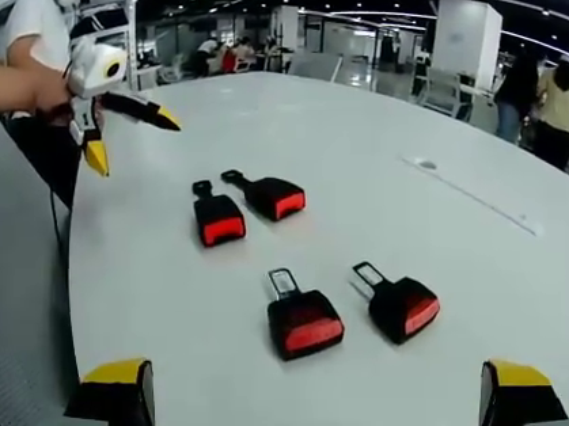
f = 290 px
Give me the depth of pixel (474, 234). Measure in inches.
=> Around 13.4 in
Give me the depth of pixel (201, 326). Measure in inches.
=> Around 8.9 in
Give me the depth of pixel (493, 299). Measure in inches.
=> Around 9.5 in
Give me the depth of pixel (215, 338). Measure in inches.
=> Around 8.5 in
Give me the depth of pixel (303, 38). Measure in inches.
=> Around 223.2 in
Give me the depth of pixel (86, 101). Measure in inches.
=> Around 11.7 in
